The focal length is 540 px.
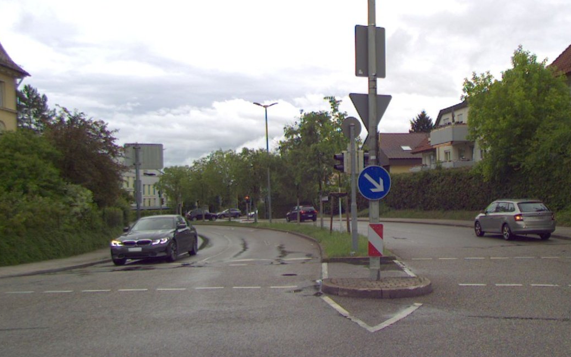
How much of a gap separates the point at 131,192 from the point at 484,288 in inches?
1405

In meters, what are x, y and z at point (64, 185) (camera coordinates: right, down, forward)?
(-9.64, 0.32, 24.72)

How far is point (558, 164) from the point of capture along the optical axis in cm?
2526

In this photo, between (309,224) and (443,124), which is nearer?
(309,224)

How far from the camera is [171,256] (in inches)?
613

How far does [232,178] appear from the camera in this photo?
49.2 meters

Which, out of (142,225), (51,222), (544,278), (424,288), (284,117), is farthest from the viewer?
(284,117)

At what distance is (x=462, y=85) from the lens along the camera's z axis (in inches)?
1248

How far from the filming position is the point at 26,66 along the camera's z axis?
124ft

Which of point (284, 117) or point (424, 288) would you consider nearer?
point (424, 288)

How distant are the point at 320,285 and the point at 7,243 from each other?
1137cm

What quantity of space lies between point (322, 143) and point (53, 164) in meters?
10.8

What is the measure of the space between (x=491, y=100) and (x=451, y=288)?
24.0 meters

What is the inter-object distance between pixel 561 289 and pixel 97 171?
70.3 feet

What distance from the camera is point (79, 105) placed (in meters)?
25.1

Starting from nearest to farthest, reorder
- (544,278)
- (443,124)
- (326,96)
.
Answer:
(544,278)
(326,96)
(443,124)

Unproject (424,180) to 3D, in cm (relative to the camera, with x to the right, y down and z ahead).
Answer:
(1032, 20, 3956)

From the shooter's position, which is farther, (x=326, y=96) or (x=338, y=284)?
(x=326, y=96)

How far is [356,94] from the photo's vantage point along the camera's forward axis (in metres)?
9.70

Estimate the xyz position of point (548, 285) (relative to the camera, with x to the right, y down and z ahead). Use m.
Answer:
(4.59, 1.79, 9.12)

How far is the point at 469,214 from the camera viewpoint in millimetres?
32013

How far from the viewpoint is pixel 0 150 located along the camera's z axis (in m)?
22.1

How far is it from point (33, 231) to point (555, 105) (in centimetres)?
2468
